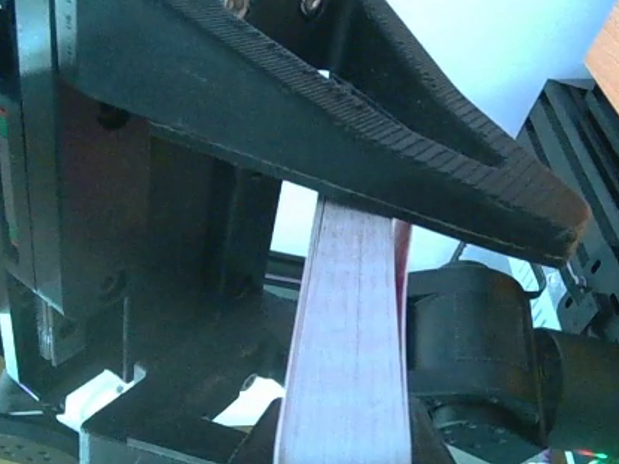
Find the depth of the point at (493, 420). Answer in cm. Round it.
That's 26 cm.
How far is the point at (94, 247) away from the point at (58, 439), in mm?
Straight line: 287 mm.
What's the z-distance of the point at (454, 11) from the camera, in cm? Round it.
Somewhere near 48 cm.
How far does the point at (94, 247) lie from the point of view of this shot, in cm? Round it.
It's about 11 cm away.
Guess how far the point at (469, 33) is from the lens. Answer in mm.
I'd estimate 495 mm.
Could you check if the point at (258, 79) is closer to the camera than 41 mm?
No
